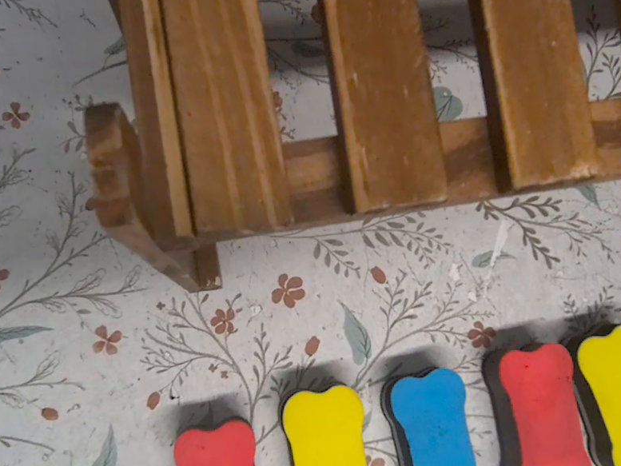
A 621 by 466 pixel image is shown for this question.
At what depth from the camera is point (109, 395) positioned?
249 mm

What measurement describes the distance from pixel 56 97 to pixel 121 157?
19.8 cm

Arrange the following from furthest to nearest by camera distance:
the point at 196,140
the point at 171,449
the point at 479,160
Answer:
the point at 171,449 > the point at 479,160 > the point at 196,140

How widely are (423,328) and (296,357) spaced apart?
6.7 centimetres

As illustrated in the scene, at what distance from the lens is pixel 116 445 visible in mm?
246

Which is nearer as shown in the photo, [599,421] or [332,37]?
[332,37]

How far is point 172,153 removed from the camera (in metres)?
0.12

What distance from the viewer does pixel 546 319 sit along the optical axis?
0.940ft

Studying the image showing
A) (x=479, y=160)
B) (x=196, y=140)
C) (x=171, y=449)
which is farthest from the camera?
(x=171, y=449)

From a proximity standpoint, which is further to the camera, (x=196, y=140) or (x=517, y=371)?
(x=517, y=371)

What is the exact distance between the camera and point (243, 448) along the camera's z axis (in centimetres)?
23.6

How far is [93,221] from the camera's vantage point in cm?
26.3

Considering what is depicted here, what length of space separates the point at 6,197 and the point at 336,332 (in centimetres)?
17.5

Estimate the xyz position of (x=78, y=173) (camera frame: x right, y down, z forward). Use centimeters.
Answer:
(-11.6, -2.6, 26.6)

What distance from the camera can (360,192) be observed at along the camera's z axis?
129 mm

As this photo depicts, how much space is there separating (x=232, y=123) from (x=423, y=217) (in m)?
0.18

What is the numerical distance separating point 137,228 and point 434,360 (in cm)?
20.3

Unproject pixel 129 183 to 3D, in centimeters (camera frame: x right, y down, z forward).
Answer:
(-3.5, -0.8, 10.3)

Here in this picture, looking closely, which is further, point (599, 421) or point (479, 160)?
point (599, 421)

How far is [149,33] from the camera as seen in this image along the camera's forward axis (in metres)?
0.12

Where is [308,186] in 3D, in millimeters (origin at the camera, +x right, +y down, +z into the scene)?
(-1, -10, 133)

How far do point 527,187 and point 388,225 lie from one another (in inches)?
5.76

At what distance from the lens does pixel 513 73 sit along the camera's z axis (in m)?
0.14
